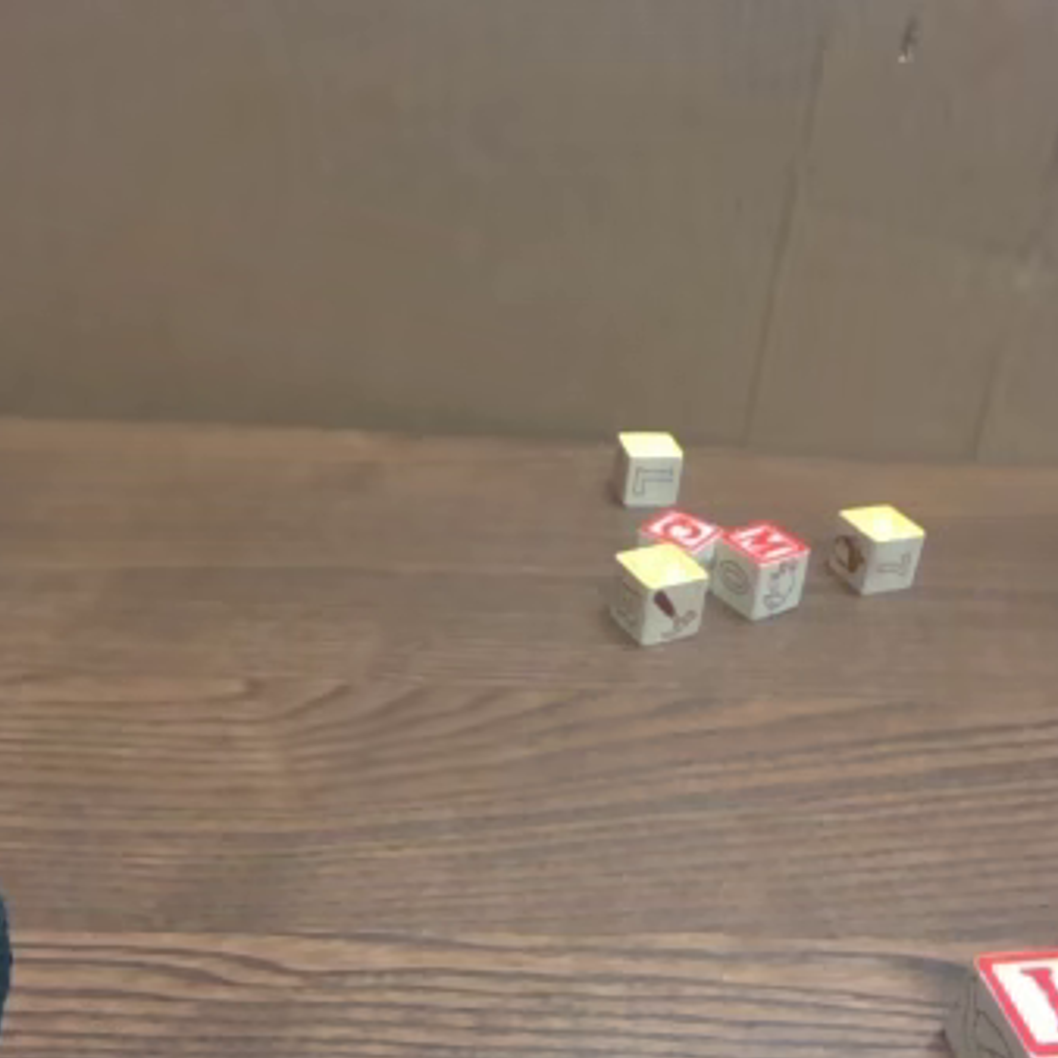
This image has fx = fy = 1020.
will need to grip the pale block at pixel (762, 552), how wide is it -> 4.0 cm
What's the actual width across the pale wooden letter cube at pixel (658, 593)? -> 3.9 cm
